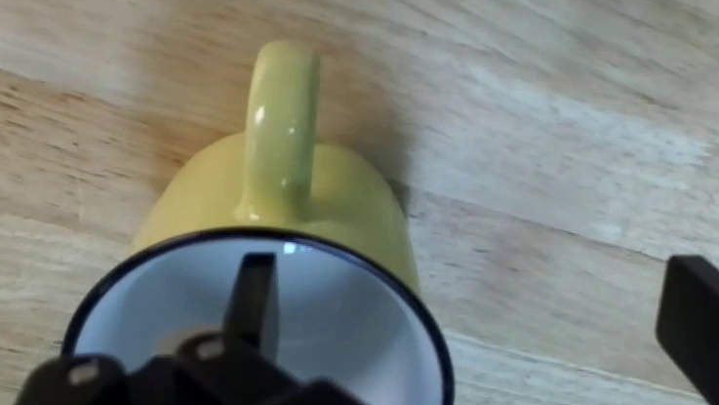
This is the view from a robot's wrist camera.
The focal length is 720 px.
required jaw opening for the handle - 16 mm
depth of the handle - 163 mm
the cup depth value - 164 mm
